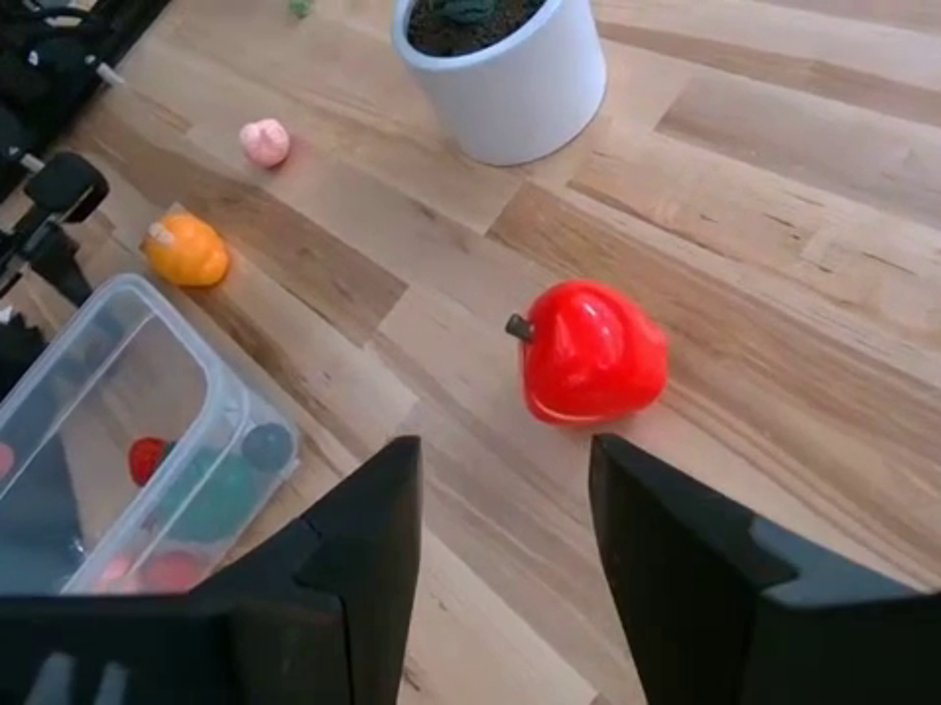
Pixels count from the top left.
**My fingers vs the red pepper: how far apart, left to right, in cm?**
4.2 centimeters right

**fingertips to the red pepper, forward component along the tool axis only, in cm?**
About 12.8 centimeters

